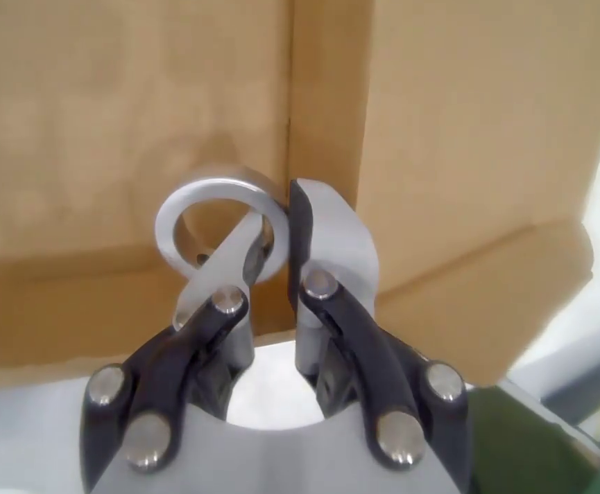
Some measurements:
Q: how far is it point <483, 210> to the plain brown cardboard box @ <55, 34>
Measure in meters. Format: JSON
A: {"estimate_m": 0.217}
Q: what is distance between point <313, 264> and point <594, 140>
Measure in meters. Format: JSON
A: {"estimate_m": 0.284}
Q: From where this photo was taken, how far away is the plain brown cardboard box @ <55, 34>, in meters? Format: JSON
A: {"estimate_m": 0.119}
